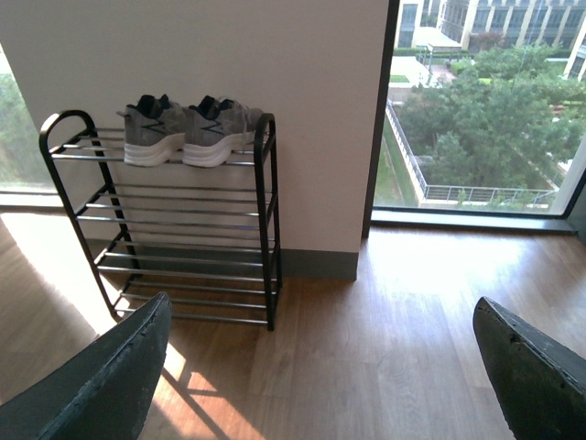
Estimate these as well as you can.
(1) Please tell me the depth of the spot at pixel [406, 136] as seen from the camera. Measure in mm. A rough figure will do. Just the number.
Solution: 1268
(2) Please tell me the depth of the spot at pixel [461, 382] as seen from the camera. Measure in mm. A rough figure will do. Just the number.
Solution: 882
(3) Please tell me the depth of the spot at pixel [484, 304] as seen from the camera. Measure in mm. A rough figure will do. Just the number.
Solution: 95
